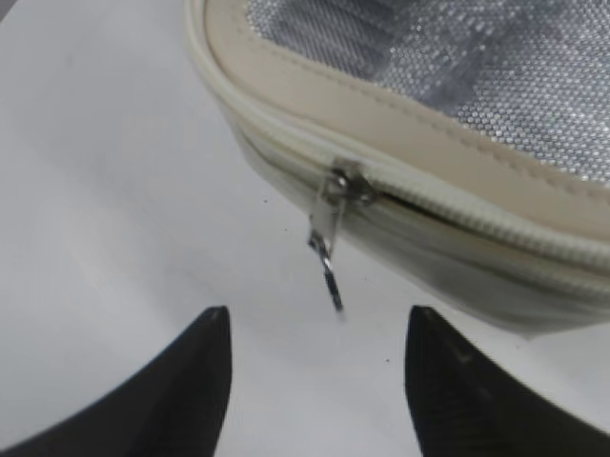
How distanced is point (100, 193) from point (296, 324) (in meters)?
0.143

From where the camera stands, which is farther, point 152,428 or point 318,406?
point 318,406

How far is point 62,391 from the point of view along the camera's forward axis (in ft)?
0.839

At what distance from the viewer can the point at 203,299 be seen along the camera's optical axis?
0.245m

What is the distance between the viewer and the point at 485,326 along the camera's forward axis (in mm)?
205

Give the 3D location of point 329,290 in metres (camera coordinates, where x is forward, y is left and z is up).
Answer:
(0.226, -0.012, -0.038)

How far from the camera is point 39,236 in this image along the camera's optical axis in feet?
0.931

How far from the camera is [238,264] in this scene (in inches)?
9.58

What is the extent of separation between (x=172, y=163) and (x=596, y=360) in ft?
0.743

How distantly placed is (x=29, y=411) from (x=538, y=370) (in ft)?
0.850

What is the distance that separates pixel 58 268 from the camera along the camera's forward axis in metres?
0.274

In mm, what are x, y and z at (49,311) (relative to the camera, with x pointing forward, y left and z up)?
(270, 146, -56)

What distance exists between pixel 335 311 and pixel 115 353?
12.2 centimetres

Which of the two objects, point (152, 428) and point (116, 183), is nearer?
point (152, 428)

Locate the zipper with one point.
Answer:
(457, 214)

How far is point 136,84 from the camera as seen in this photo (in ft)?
0.947

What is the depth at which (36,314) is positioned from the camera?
10.69 inches

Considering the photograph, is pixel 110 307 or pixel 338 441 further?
pixel 110 307
